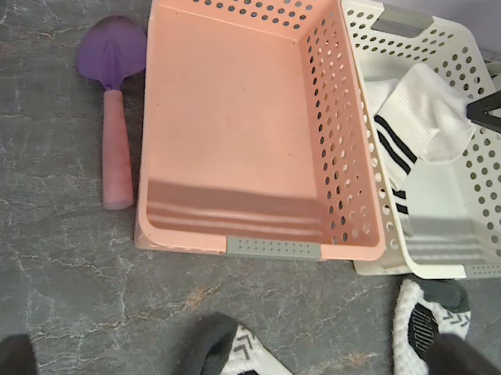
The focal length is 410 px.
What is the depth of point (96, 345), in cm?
31.4
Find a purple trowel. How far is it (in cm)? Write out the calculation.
Location: (111, 51)
Opposite edges: (103, 205), (113, 15)
Apparent size = √((113 − 103)² + (205 − 15)²) = 190 px
Real size ≈ 19.2 cm
Depth = focal length × real size ÷ apparent size = 410 × 19.2 ÷ 190 = 41.4 cm
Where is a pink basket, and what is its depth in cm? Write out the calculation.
Location: (260, 176)
Opposite edges: (145, 92), (361, 106)
Apparent size = √((361 − 145)² + (106 − 92)²) = 216 px
Real size ≈ 22.0 cm
Depth = focal length × real size ÷ apparent size = 410 × 22.0 ÷ 216 = 41.8 cm
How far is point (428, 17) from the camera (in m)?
0.510
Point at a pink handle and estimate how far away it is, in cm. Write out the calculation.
Location: (116, 141)
Opposite edges: (118, 90), (118, 209)
Apparent size = 209 − 90 = 119 px
Real size ≈ 10.3 cm
Depth = focal length × real size ÷ apparent size = 410 × 10.3 ÷ 119 = 35.5 cm
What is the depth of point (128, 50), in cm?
40.4
